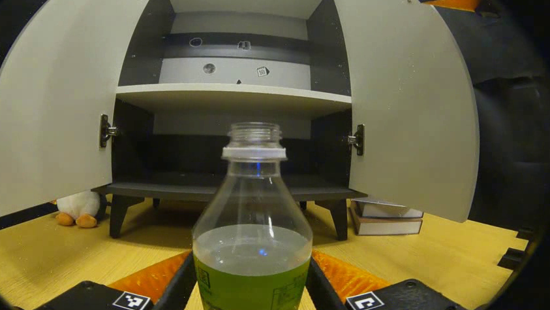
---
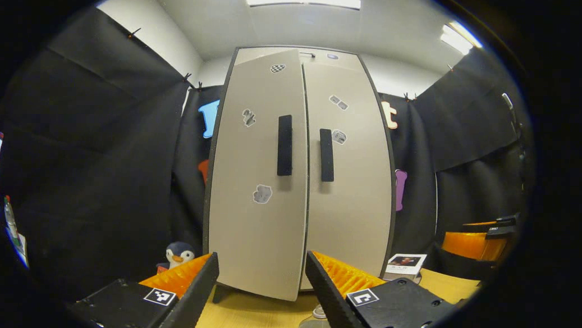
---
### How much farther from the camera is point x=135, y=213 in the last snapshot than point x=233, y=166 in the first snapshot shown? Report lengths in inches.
22.0

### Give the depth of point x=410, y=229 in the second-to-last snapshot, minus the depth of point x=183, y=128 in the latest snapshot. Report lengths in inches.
-27.1

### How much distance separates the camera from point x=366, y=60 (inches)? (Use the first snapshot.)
12.7

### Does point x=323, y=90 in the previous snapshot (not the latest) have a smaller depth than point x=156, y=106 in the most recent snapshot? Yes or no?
Yes.

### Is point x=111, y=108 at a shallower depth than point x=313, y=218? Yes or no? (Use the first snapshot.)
Yes.

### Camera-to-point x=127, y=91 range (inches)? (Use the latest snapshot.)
25.8

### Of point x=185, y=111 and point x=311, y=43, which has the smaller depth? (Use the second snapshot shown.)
point x=185, y=111

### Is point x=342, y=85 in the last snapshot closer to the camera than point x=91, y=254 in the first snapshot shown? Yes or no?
No.

